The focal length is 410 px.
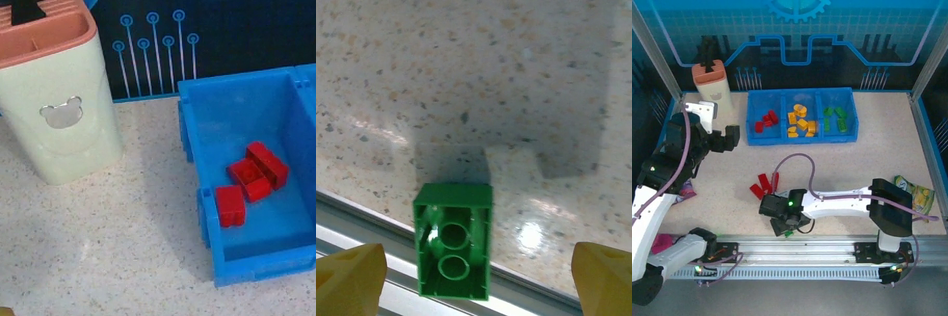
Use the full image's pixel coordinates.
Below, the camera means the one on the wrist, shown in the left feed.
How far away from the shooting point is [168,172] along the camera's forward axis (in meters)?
0.564

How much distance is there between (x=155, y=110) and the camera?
64.5 cm

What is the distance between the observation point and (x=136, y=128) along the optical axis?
0.624 m

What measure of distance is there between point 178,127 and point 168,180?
0.100 metres

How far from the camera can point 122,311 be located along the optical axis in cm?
44.7

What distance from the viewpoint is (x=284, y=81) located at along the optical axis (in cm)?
50.8

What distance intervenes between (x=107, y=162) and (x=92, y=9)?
20.8 cm

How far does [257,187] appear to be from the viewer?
50.3cm

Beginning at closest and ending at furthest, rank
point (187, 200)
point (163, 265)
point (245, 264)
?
point (245, 264), point (163, 265), point (187, 200)

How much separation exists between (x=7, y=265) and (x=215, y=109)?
0.320 m

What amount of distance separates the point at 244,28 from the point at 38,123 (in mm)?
330

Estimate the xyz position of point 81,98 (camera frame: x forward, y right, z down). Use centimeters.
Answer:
(47.9, -8.5, -6.7)

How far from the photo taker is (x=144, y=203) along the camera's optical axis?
0.535 meters

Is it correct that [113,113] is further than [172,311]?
Yes

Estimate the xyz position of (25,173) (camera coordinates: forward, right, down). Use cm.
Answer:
(58.9, -18.2, 2.3)

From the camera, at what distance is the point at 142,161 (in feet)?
1.910

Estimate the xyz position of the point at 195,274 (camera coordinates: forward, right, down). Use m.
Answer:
(0.462, 0.044, 0.136)

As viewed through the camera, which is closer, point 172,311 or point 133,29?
point 172,311

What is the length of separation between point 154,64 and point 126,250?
0.982ft

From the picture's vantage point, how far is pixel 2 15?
0.471 metres

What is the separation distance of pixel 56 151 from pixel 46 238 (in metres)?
0.109

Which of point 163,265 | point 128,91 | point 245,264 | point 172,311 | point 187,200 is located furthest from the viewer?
point 128,91

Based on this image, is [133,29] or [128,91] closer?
[133,29]
